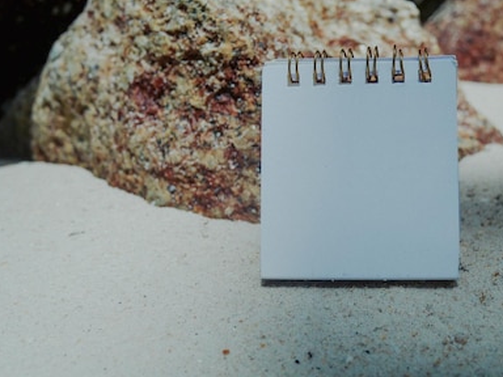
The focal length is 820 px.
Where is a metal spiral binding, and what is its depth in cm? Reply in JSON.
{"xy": [349, 67], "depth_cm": 27.2}
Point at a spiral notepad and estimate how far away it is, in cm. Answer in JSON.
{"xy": [360, 169], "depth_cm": 27.5}
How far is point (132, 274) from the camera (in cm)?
29.3
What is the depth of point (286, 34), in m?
0.348
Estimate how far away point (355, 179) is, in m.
0.276
